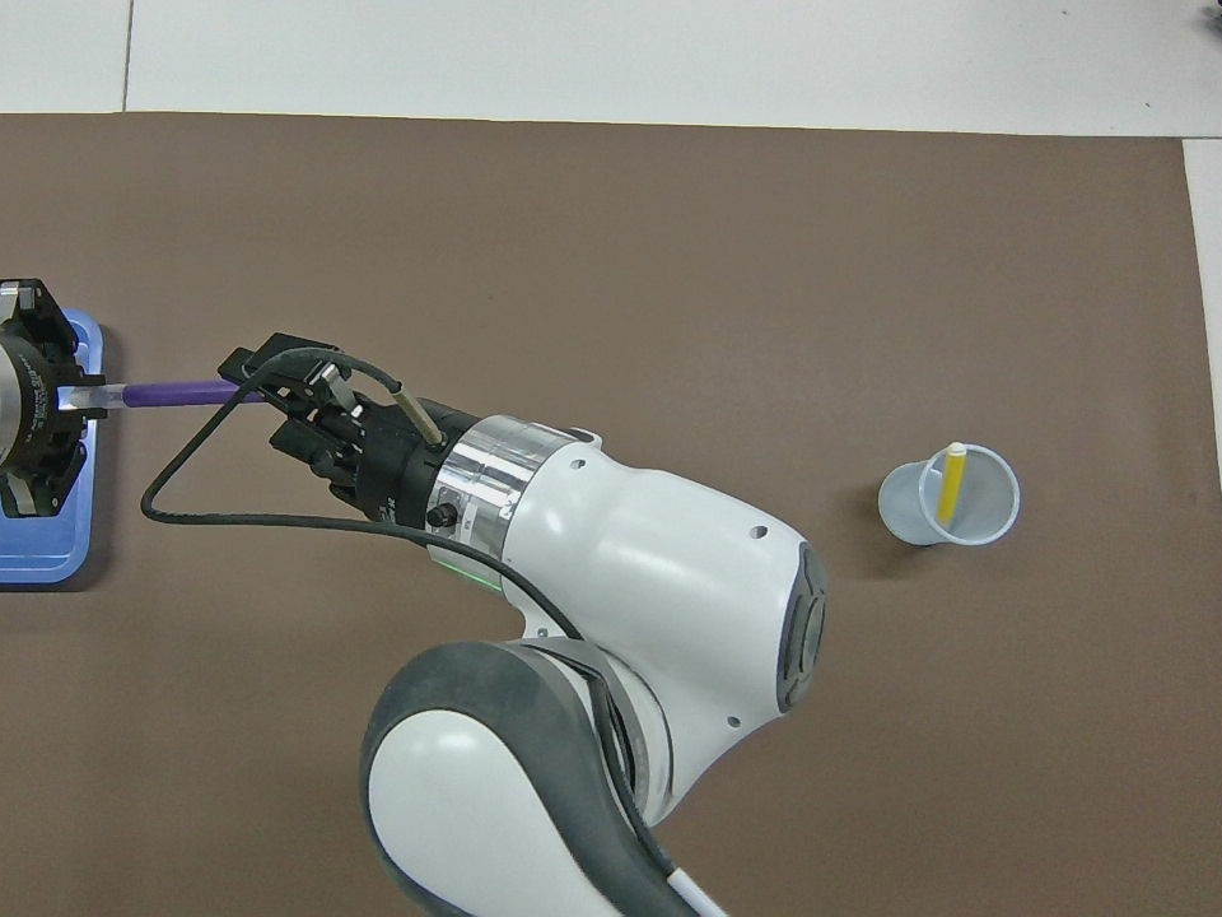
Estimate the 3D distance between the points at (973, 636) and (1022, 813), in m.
0.173
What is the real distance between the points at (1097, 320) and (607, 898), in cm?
90.4
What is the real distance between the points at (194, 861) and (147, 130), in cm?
73.9
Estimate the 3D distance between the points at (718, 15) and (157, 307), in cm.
68.3
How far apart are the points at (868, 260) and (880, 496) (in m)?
0.252
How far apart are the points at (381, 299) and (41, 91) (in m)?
0.434
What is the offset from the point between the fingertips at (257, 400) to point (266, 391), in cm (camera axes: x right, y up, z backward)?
2.1, 0.1, 6.2
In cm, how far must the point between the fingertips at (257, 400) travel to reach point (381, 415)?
12.9
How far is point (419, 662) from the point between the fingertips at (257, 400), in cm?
26.9
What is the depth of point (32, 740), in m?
0.826
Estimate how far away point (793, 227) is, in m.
0.925
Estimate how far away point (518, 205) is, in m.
0.926
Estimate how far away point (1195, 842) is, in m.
0.839
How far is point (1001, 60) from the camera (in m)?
0.954
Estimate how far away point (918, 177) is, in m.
0.930
